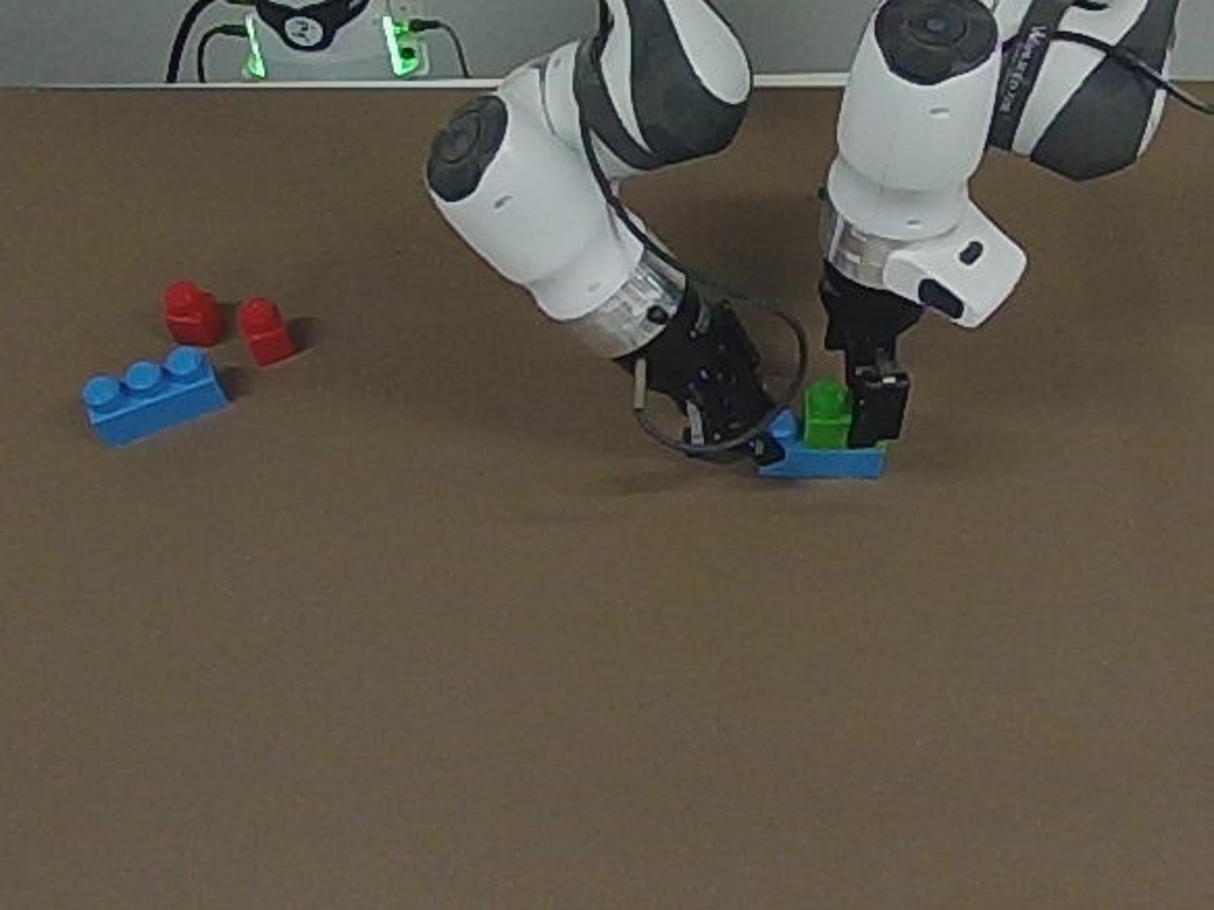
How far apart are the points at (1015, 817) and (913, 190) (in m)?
0.427
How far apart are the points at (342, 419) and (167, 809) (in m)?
0.308
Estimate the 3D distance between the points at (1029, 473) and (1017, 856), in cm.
28.9
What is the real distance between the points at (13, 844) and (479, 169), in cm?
53.8
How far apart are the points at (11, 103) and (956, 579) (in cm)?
97.3
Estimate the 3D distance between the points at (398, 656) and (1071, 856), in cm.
47.6
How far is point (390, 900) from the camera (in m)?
0.814
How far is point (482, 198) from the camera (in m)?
0.754
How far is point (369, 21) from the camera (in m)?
1.323
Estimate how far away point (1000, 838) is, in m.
0.842
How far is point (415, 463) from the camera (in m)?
0.996
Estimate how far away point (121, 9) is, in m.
1.921
